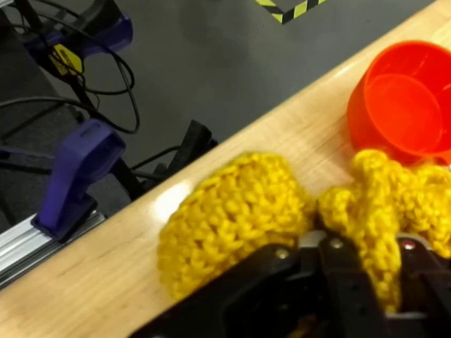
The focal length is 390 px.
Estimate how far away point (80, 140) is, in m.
0.244
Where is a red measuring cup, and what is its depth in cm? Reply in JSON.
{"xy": [414, 106], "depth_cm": 22.3}
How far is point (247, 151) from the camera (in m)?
0.223
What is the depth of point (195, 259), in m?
0.156
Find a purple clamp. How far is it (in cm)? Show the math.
Position in the image: (90, 150)
Opposite edges: (47, 234), (104, 123)
Span in the image = sqrt((104 - 47)^2 + (234 - 123)^2) = 125 px
True span ≈ 8.3 cm
Distance = focal length * true span / span in the image = 390 * 8.3 / 125 = 25.9 cm
